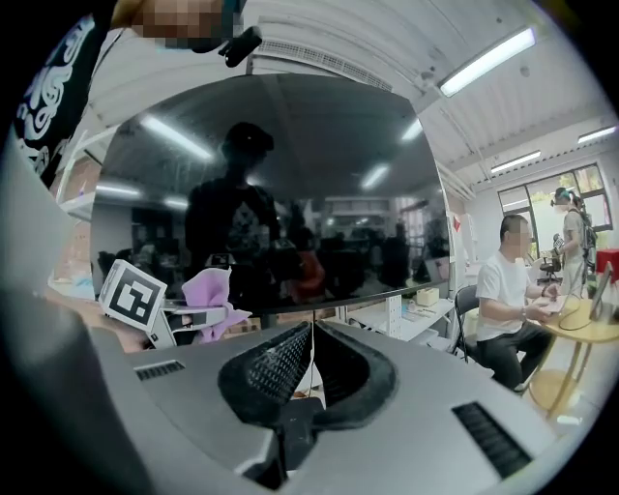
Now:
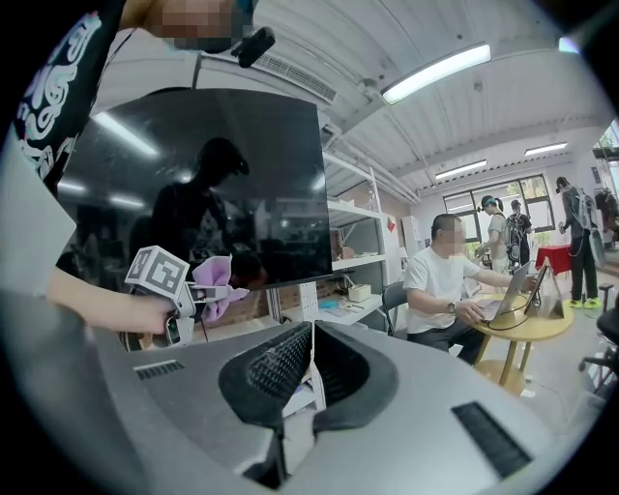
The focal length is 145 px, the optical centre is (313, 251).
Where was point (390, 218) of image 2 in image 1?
[455, 216]
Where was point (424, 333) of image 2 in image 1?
[494, 339]
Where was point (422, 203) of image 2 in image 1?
[476, 199]
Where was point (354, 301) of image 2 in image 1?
[423, 305]
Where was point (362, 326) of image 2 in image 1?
[432, 331]
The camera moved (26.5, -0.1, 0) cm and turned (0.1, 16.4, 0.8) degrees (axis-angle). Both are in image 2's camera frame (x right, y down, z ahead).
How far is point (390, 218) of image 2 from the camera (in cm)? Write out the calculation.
In image 1: (455, 216)
Lens distortion: too large to triangulate
Depth ≈ 178.7 cm
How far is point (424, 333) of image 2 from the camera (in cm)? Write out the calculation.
In image 1: (494, 339)
Lens distortion: too large to triangulate
Depth ≈ 74.8 cm
